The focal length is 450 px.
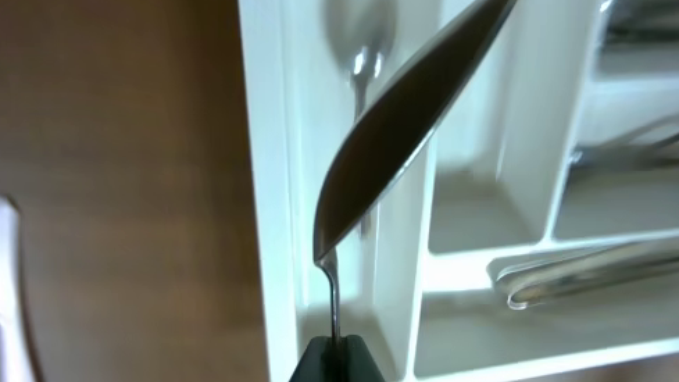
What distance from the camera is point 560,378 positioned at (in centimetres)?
41.9

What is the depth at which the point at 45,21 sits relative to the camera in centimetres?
21.9

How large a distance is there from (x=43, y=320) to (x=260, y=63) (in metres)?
0.22

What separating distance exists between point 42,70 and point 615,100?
34.1 cm

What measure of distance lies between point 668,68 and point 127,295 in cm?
35.2

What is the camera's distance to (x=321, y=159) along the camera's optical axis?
275 millimetres

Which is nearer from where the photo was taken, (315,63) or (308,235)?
(315,63)

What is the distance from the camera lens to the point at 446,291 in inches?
13.29

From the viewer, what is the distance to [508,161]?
0.29m

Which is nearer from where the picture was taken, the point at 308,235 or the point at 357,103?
the point at 357,103

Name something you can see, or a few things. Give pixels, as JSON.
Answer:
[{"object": "shiny metal spoon", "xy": [403, 129]}]

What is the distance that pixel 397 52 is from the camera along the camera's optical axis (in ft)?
0.82

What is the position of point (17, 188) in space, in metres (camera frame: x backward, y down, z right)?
(-0.248, -0.002, -0.178)

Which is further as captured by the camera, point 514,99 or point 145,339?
point 145,339

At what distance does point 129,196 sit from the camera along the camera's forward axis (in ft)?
0.86

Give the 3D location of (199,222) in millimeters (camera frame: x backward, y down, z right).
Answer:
(-279, 20, -87)

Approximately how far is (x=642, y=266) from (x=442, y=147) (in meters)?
0.22

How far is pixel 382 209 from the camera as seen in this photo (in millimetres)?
290
